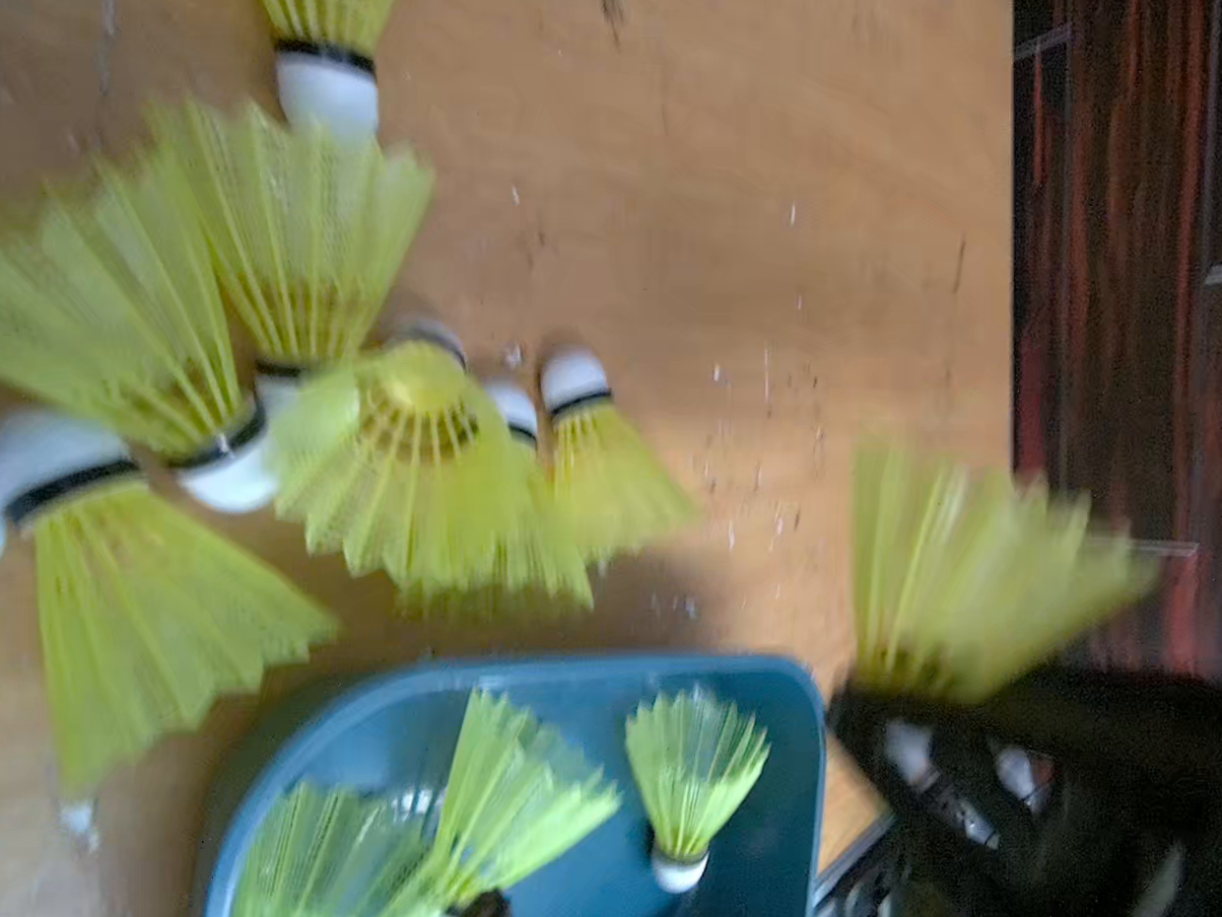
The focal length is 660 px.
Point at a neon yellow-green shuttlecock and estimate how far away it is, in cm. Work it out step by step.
Position in the image: (987, 576)
Endpoints: (975, 700), (1012, 478)
Span in the image = sqrt((1012 - 975)^2 + (700 - 478)^2) = 225 px
Real span ≈ 4.8 cm
Distance = focal length * real span / span in the image = 660 * 4.8 / 225 = 14.1 cm
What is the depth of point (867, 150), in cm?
44.8
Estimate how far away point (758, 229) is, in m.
0.369
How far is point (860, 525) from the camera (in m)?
0.168
